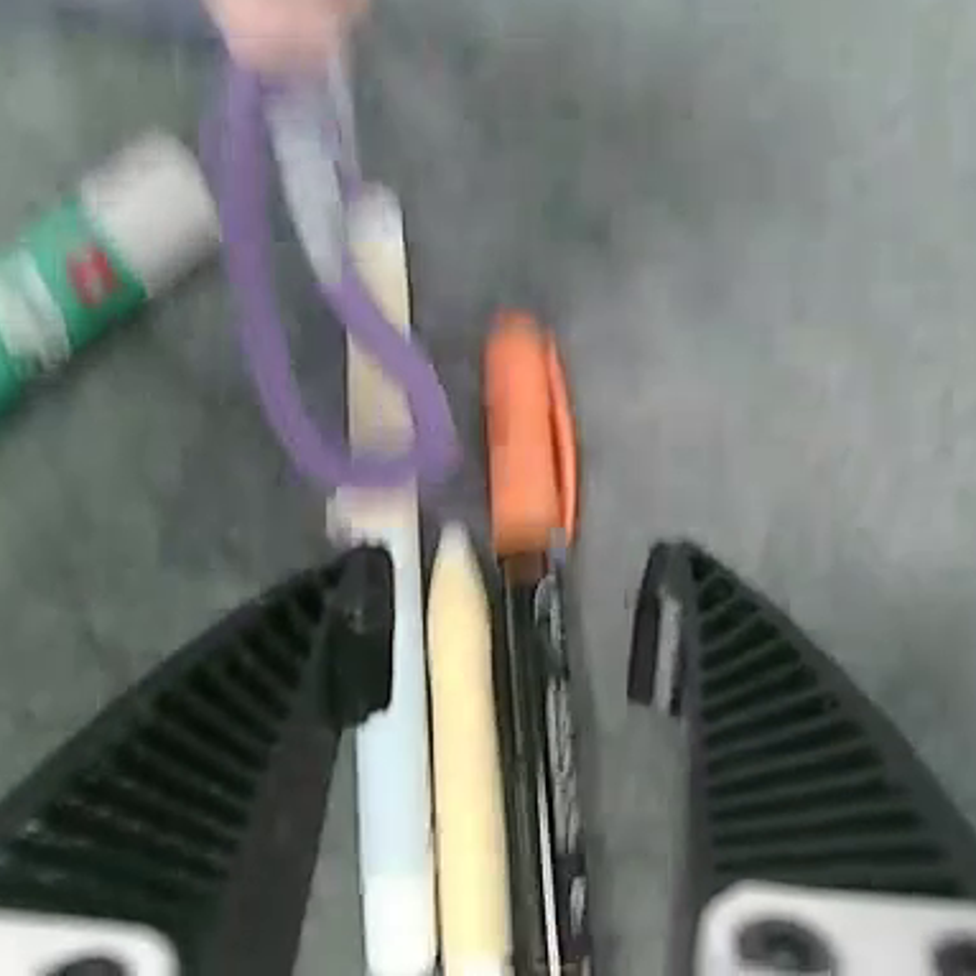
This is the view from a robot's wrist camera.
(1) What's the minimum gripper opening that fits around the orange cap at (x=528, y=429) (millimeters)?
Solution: Probably around 17 millimeters.
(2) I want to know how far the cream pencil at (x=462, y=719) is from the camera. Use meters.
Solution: Roughly 0.193 meters from the viewpoint.
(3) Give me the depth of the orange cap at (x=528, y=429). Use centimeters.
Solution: I'd say 21.2 centimeters.
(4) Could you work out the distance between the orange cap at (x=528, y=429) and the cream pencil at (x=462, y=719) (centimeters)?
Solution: 5.3 centimeters or so.
